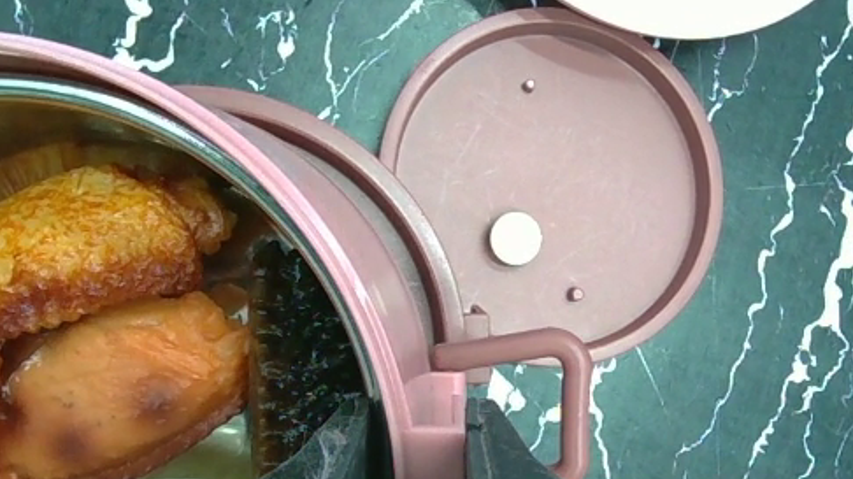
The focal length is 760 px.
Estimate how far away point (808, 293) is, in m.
0.343
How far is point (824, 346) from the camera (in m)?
0.345
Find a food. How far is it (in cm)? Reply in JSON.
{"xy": [97, 241], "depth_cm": 15.3}
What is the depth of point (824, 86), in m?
0.342
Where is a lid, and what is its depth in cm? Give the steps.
Location: (551, 153)
Opposite edges: (482, 22), (650, 334)
Size in the image = sqrt((650 - 482)^2 + (334 - 22)^2) = 354 px
True size ≈ 14.3 cm
Depth = focal length * true size / size in the image = 760 * 14.3 / 354 = 30.7 cm
